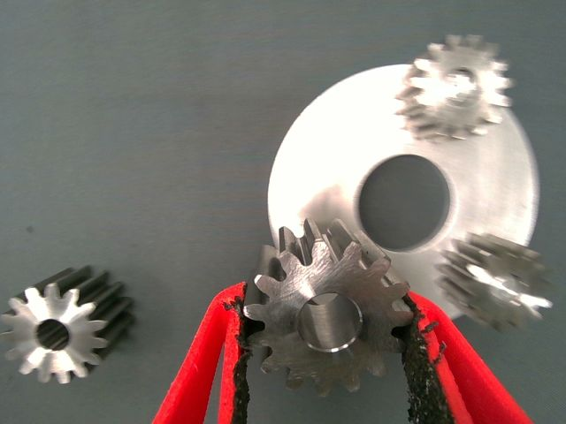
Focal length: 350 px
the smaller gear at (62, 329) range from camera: 6.8 in.
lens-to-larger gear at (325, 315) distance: 3.7 in.
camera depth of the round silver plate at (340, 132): 6.9 in.
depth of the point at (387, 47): 7.0 in.
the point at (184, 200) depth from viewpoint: 7.4 in.
